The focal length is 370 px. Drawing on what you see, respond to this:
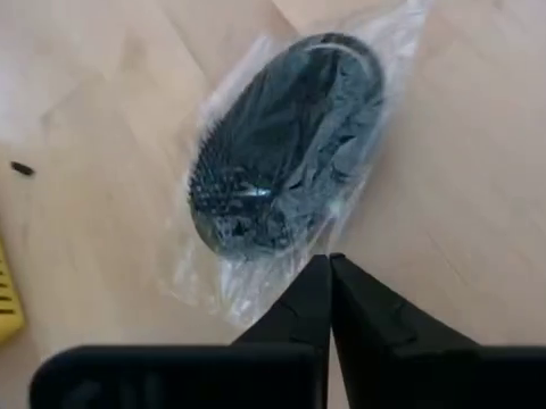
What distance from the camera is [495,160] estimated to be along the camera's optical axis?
0.129m

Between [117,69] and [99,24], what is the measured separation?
0.036 meters

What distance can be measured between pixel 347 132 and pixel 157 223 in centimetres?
9.6

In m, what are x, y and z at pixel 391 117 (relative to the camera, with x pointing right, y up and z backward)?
(0.048, 0.035, -0.146)

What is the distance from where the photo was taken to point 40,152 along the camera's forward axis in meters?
0.208

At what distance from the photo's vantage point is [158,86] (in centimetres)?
19.0

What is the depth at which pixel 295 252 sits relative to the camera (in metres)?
0.144

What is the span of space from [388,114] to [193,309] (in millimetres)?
114

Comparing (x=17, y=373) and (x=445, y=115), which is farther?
(x=17, y=373)

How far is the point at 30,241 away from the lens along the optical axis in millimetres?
197

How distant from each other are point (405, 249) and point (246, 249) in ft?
0.195

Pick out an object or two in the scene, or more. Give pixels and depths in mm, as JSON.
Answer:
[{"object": "dark oval brush", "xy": [283, 148], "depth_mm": 138}]

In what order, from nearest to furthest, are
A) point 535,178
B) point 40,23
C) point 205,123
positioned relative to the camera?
point 535,178, point 205,123, point 40,23

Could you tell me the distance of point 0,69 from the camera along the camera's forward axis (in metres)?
0.235

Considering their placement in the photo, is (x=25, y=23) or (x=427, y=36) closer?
(x=427, y=36)

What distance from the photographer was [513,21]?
137 millimetres

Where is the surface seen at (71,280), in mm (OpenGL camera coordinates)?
(-98, -37, -183)

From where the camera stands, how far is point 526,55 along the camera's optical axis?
0.437ft
